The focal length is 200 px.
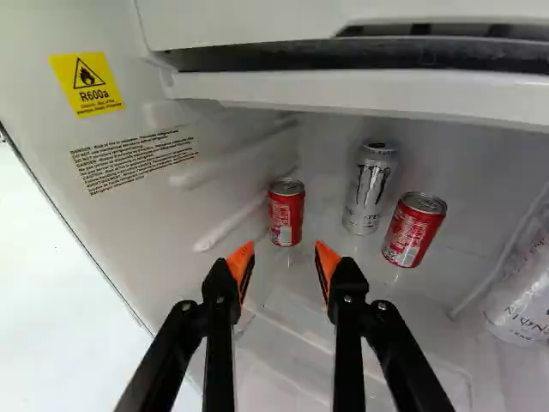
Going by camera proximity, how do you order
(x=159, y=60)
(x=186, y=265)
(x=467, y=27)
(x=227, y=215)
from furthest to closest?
(x=227, y=215) > (x=186, y=265) > (x=159, y=60) > (x=467, y=27)

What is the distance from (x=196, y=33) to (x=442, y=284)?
1.695 feet

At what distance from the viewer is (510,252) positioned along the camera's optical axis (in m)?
0.312

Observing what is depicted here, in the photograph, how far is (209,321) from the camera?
0.113m

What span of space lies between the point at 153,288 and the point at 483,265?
0.494m

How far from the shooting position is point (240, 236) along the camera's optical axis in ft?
0.997

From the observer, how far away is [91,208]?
5.46 inches

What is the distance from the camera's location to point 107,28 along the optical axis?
4.64 inches

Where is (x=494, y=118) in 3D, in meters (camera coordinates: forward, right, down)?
(0.085, 0.090, -0.041)

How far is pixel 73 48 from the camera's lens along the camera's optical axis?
4.26 inches

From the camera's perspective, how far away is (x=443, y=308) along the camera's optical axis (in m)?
0.415

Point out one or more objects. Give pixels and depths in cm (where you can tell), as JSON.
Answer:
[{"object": "yellow sticker", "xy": [87, 84], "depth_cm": 11.8}, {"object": "taller silver can", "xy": [369, 190], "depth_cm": 31.3}, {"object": "white ledge", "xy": [369, 88], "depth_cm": 9.9}, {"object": "pale can", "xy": [523, 300]}, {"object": "red can", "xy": [285, 214], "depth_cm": 30.4}]

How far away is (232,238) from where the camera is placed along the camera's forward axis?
0.940ft

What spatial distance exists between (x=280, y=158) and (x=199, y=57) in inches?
7.60

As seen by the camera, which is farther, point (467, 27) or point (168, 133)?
point (168, 133)

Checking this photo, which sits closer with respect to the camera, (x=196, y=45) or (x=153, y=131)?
(x=196, y=45)

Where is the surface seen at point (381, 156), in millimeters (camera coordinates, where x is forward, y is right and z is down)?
(288, 138, -81)

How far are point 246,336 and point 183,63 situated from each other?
0.417 metres
